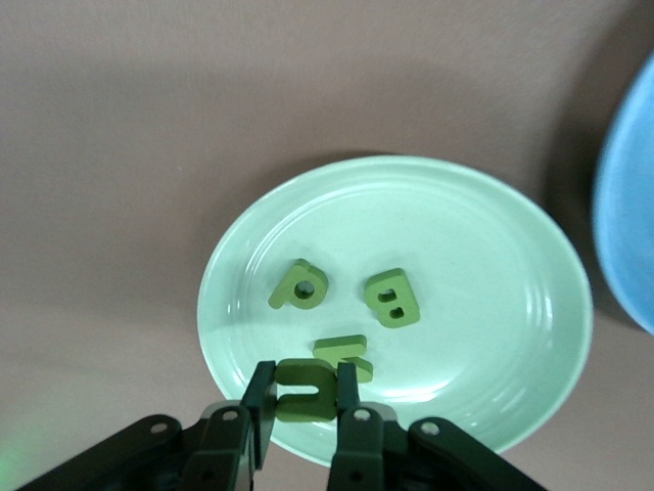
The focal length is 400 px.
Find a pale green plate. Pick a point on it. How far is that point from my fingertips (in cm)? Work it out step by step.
Where the fingertips would meet: pixel (305, 399), depth ≈ 16.4 cm
Pale green plate: pixel (492, 360), depth ≈ 22.5 cm
Ahead = object depth − fingertip depth = 22.5 − 16.4 = 6.1 cm
Right of the fingertips ≈ 10.3 cm
Down from the fingertips ≈ 0.1 cm
Straight-line distance = √(ahead² + right² + down²) = √(6.1² + 10.3² + 0.1²) = 12.0 cm
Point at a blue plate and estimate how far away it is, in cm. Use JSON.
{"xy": [623, 202], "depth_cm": 17.4}
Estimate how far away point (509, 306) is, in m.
0.21
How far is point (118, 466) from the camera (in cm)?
9.4
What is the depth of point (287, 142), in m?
0.19
